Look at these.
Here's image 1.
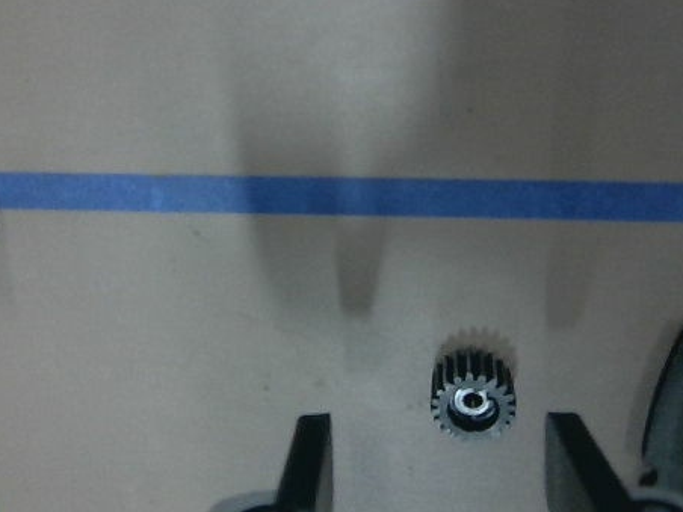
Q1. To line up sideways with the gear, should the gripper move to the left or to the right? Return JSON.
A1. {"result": "right"}

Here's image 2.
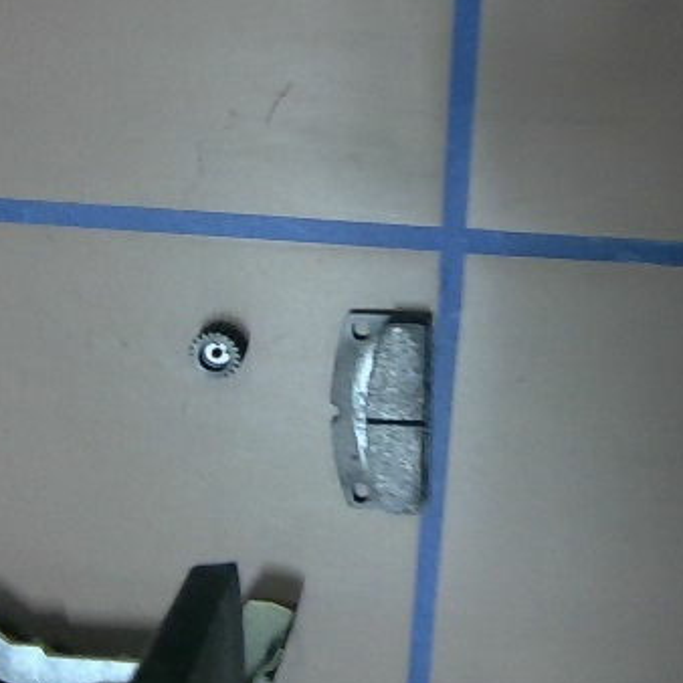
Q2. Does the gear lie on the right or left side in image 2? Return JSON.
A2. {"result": "left"}

